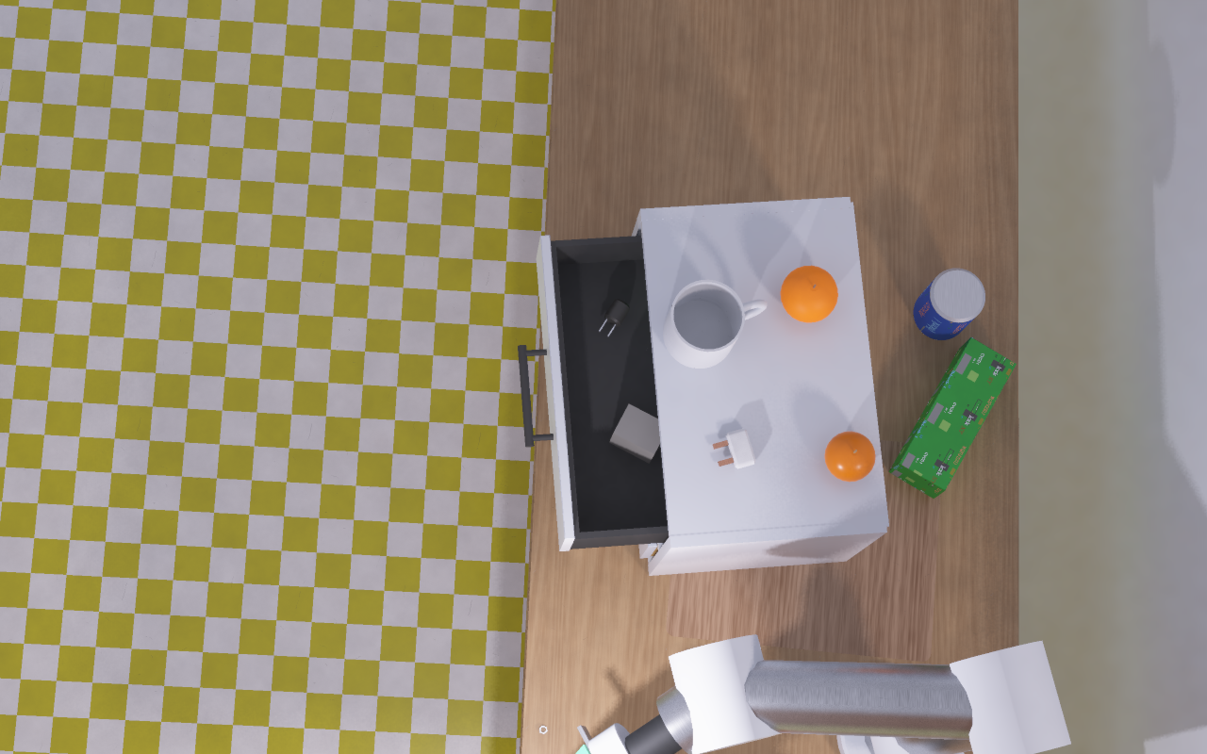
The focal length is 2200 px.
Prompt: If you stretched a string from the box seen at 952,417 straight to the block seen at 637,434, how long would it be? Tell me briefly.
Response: Roughly 0.45 m in a straight line.

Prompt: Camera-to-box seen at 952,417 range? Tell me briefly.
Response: Looks like 2.89 m.

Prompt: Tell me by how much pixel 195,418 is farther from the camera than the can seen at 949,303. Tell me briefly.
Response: 0.66 m farther.

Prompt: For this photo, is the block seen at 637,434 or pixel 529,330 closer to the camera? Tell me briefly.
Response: Looks like the block seen at 637,434.

